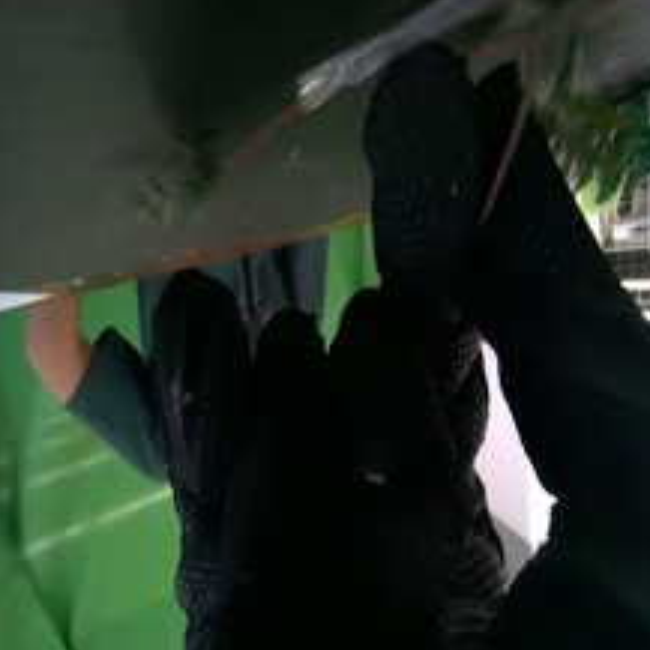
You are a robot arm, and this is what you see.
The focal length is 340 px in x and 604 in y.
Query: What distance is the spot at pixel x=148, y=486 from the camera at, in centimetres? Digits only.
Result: 130.5
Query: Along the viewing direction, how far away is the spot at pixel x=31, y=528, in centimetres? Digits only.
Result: 113.4
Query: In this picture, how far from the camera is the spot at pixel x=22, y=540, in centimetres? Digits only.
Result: 112.5
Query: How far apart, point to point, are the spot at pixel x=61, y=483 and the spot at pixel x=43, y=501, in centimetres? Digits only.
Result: 5.4
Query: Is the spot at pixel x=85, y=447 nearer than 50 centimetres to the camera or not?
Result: nope
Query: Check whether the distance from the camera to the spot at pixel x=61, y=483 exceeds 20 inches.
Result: yep
